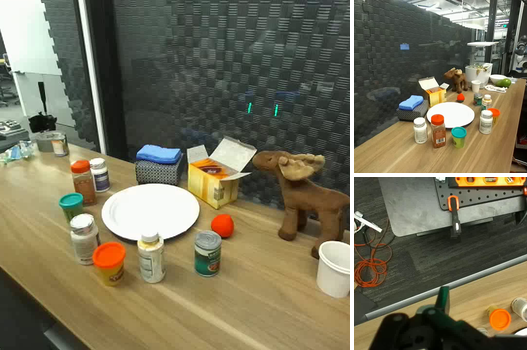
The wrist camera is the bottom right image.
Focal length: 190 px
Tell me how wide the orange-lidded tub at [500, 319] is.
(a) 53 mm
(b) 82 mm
a
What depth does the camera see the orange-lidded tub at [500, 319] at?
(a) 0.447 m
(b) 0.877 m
a
